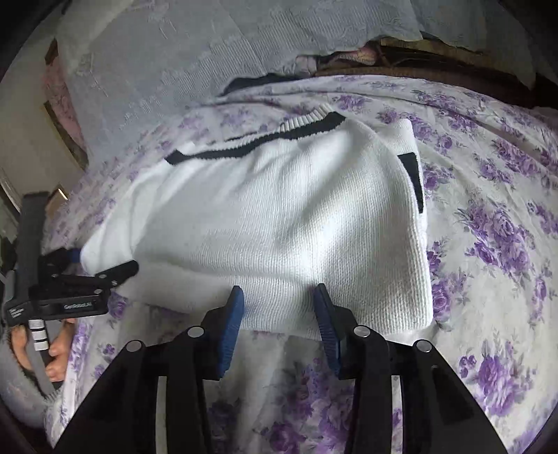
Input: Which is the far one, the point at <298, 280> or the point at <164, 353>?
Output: The point at <298, 280>
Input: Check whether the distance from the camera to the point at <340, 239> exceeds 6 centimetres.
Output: Yes
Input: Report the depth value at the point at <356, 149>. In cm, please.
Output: Approx. 15.0 centimetres
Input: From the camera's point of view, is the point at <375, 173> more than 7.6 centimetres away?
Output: Yes
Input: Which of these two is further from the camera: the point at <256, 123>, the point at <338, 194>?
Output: The point at <256, 123>
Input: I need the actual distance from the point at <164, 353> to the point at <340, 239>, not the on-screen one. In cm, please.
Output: Approx. 10.4 centimetres
